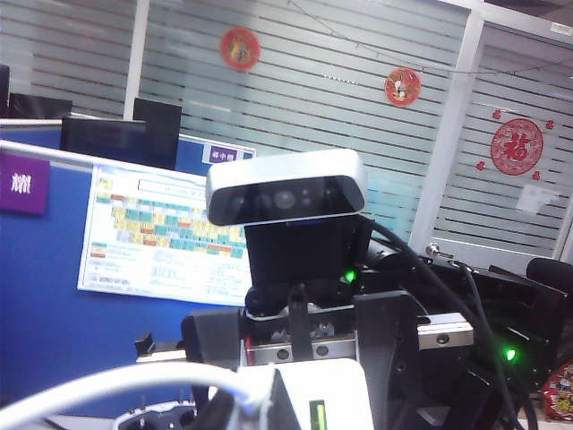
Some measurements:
(1) Is distance camera to pixel (20, 150) smaller than 1 m? (Y/N)
Solution: Y
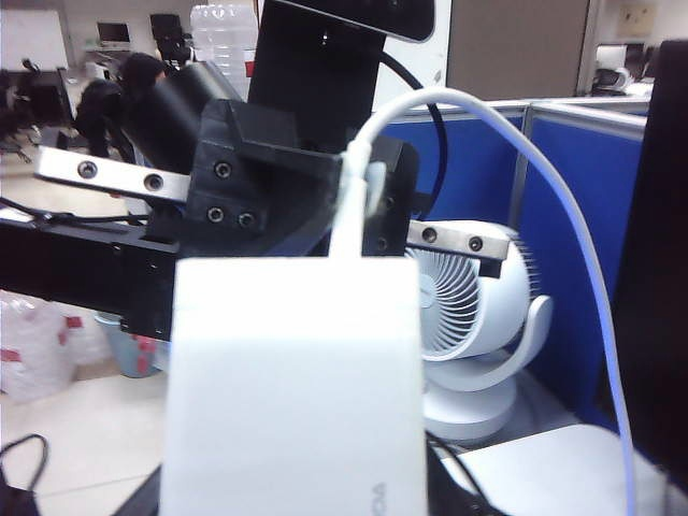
(2) Is distance camera to pixel (106, 87) smaller than 5 m? (Y/N)
Solution: Y
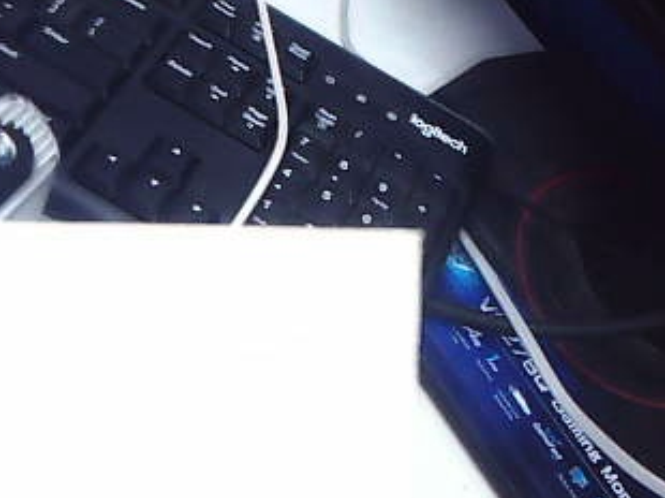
(3) Is distance camera to pixel (348, 112) smaller than 0.25 m? (Y/N)
Solution: N
